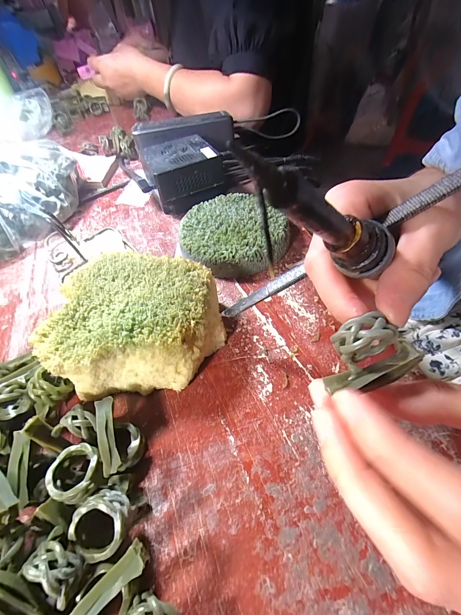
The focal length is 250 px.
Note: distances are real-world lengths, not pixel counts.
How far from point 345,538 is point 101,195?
16.03 inches

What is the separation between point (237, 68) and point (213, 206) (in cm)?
30.6

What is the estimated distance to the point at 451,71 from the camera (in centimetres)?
121.0

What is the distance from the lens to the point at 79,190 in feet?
1.052

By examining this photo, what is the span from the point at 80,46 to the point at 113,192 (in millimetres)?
836

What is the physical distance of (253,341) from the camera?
0.618 ft

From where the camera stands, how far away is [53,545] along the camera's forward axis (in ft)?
0.364

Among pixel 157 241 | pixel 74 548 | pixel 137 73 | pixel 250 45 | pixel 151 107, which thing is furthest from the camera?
pixel 151 107

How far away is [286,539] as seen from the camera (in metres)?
0.122

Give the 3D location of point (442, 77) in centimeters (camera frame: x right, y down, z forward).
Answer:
(102.6, -111.0, 122.7)

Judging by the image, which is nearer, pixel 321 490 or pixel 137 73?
pixel 321 490

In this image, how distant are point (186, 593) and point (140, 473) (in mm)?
55

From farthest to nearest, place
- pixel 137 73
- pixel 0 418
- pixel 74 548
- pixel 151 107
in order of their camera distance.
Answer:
pixel 151 107 → pixel 137 73 → pixel 0 418 → pixel 74 548

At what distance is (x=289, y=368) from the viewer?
0.173 meters

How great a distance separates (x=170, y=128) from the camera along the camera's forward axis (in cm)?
32.0

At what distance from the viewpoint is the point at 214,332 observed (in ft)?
0.578

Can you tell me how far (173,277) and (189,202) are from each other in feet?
0.506

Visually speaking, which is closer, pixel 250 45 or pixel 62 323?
pixel 62 323

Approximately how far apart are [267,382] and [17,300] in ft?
0.769

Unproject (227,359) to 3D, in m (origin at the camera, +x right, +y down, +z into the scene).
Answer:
(-0.002, 0.037, 0.181)

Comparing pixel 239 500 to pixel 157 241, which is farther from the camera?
pixel 157 241

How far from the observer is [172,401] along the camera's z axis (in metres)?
0.166

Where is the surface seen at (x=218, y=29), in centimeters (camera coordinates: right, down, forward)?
(-1.7, -40.8, 37.2)
